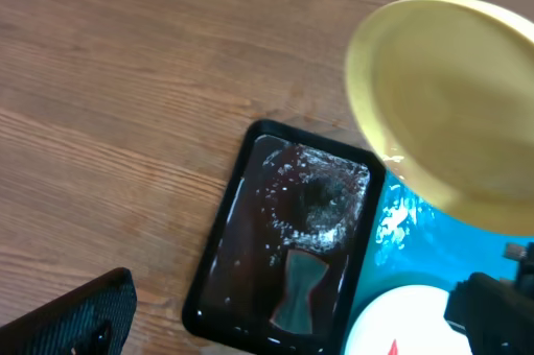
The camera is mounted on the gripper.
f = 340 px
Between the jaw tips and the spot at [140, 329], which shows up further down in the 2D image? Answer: the spot at [140, 329]
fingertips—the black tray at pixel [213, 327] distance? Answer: 368 mm
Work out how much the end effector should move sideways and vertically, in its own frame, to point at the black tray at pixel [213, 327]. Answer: 105 mm to the left / 282 mm down
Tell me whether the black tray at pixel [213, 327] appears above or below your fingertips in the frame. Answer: below
